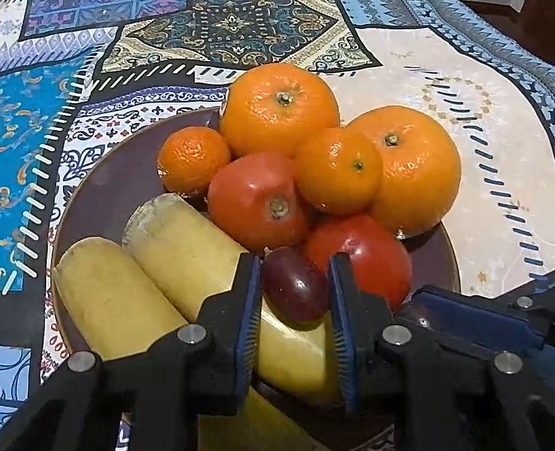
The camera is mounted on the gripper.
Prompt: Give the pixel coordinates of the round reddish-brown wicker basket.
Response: I can't spot any round reddish-brown wicker basket.

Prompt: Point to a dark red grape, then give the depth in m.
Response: x=294, y=285, 0.12 meters

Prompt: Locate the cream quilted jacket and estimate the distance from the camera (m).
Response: The camera can't see the cream quilted jacket from here.

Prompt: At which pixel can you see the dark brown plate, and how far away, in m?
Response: x=105, y=180, 0.17 meters

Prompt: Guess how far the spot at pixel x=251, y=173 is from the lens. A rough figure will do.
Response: Close to 0.15 meters.

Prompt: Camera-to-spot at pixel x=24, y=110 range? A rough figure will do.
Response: 0.23 meters or so.

